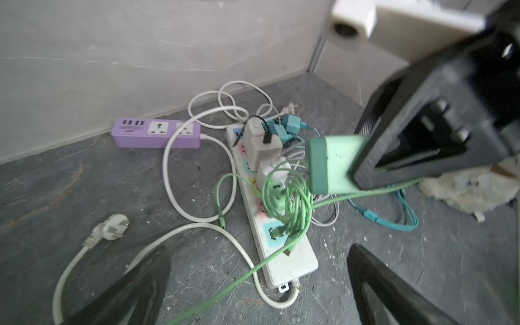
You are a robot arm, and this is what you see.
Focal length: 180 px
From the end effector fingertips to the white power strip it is 7.8 inches.
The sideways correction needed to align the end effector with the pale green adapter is 2.1 inches right.
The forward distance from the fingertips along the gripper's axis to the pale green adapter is 2.2 inches.
